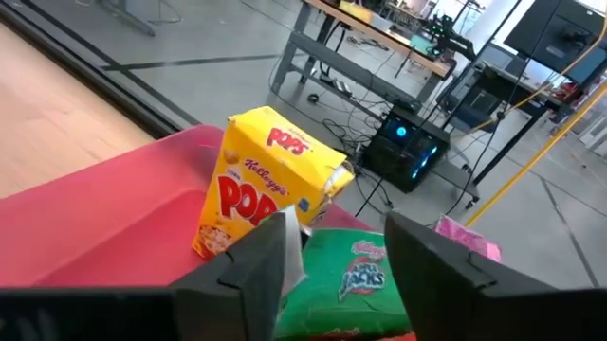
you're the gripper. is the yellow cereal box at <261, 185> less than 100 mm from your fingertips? Yes.
